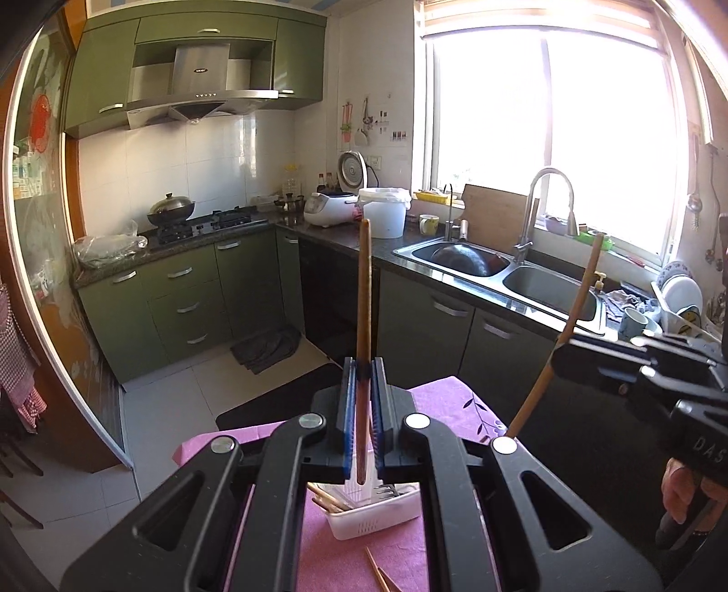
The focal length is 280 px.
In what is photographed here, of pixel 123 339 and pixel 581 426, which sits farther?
pixel 123 339

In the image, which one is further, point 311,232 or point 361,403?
point 311,232

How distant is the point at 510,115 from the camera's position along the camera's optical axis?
101.4cm

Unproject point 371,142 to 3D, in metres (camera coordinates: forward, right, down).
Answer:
(1.544, 0.062, -0.961)

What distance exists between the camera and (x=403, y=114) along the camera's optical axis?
4.323ft

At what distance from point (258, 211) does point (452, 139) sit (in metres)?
1.393

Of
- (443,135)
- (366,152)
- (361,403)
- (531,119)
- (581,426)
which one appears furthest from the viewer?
(366,152)

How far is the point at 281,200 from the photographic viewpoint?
1.836 meters

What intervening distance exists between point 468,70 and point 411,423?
5.572 ft

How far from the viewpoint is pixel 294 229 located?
1.439 metres

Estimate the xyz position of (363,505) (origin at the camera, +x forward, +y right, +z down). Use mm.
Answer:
(220, 2, 203)

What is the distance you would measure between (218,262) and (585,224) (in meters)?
1.860

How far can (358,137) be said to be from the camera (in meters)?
1.596

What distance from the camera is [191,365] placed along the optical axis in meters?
1.547

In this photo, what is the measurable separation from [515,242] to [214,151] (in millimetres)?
1969

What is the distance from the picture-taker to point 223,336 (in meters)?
1.635

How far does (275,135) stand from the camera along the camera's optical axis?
1874 millimetres

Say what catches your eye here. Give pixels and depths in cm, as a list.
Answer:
- white basket (378, 515): 23.2 cm
